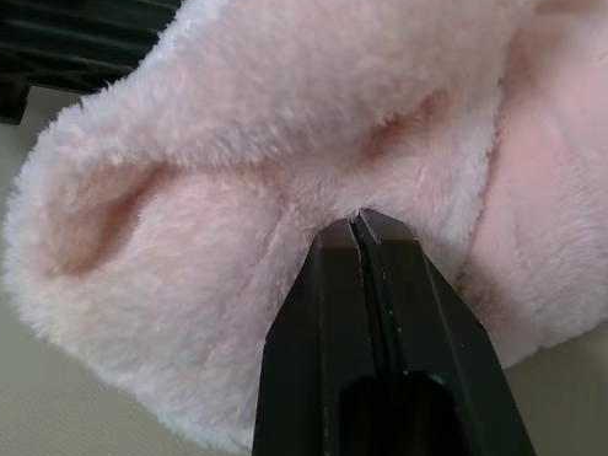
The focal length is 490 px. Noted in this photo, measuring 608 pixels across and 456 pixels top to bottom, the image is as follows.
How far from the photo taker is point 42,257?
0.08 m

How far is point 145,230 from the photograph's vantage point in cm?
8.0

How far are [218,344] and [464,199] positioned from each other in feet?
0.17

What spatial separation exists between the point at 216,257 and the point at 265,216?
0.036 ft

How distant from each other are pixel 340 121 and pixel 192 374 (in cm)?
4.7

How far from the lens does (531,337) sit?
90 millimetres

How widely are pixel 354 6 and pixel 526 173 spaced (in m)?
0.05

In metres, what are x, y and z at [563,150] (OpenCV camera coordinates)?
(0.048, -0.014, 0.089)

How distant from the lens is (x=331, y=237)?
8.0 cm

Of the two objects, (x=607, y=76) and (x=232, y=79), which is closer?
(x=232, y=79)

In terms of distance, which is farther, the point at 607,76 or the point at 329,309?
the point at 607,76

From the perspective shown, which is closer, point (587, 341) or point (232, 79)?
point (232, 79)

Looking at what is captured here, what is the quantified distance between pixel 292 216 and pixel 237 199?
0.01m

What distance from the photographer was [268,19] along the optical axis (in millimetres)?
61

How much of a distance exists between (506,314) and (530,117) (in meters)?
0.04

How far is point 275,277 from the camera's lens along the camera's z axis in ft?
0.27

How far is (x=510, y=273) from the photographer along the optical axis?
0.290 feet

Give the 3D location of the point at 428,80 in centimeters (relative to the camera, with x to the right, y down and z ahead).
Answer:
(1.9, -2.3, 7.4)

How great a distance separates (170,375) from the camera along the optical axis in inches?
3.08

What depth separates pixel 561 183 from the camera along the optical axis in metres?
0.09

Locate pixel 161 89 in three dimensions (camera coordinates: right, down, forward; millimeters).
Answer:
(-20, -20, 68)
